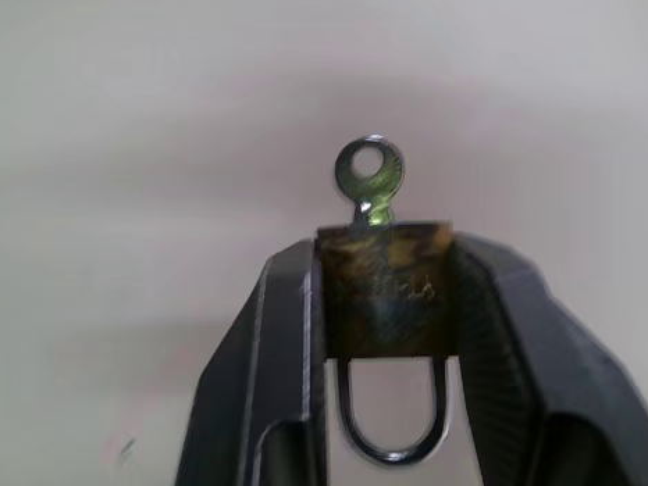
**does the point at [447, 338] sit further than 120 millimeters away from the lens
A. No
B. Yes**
A

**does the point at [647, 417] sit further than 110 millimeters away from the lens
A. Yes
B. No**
B

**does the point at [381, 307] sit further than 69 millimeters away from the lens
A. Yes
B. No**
A

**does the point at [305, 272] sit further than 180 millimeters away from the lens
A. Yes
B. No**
B

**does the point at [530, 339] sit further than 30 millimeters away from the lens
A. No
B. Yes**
B

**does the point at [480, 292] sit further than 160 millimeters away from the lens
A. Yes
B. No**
B

